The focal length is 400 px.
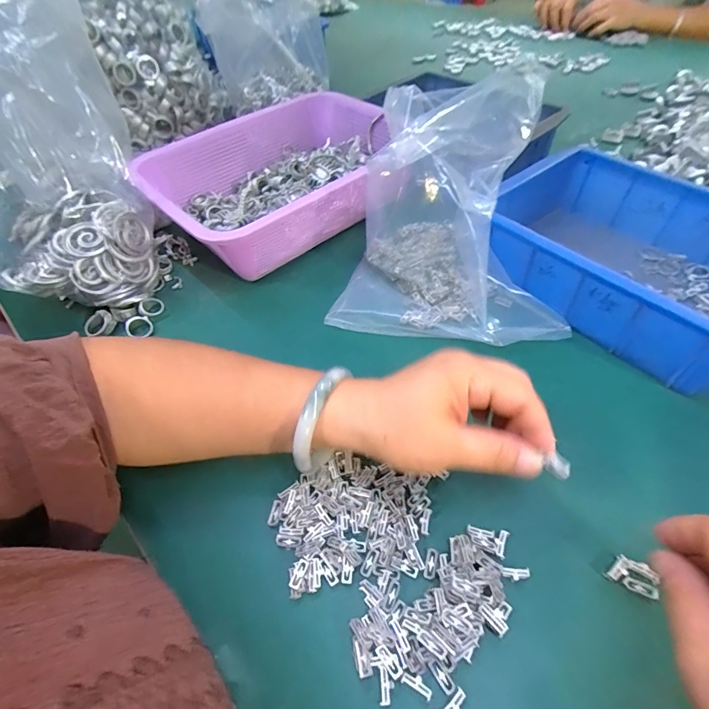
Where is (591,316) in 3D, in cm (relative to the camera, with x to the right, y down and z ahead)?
(20.2, -3.2, 33.8)

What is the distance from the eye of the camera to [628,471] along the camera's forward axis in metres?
0.278

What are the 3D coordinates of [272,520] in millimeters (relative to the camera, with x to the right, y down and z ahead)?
(-55, 111, 266)

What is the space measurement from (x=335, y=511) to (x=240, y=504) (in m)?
0.068

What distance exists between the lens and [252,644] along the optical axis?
226mm

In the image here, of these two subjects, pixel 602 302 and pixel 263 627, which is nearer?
pixel 263 627

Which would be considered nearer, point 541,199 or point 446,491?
point 446,491

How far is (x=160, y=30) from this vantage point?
48.7cm

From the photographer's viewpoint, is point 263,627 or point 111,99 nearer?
point 263,627

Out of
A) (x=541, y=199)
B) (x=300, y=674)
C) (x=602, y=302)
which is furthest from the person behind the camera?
(x=541, y=199)

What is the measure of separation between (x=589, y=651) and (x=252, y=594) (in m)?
0.193

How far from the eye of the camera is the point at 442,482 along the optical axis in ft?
0.912

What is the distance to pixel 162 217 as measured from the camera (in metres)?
0.484

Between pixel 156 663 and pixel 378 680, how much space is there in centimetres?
11.2

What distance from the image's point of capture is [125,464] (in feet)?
0.931

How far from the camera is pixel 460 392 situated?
21.3cm

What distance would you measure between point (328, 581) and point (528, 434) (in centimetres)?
14.7

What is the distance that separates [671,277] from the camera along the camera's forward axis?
38.6 centimetres

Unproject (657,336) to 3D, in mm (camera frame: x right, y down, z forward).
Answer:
(229, -14, 300)

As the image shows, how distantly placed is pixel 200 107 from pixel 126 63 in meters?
0.093

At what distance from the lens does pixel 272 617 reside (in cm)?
23.4

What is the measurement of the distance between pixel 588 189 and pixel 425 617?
1.479 ft

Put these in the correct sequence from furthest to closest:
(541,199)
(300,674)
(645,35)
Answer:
(645,35)
(541,199)
(300,674)
